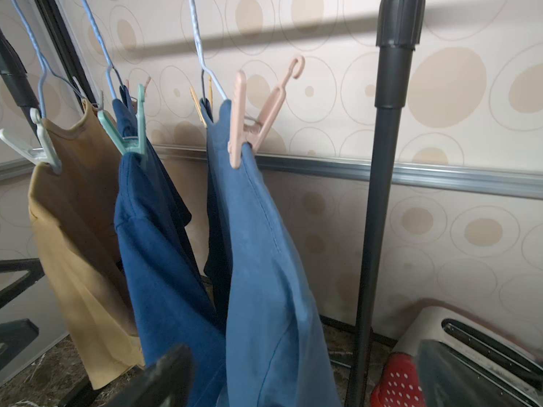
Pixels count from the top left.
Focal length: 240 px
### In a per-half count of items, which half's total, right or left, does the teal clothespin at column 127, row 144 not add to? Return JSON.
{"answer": "right"}

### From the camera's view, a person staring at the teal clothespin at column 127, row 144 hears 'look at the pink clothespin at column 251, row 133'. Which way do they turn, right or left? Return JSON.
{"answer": "right"}

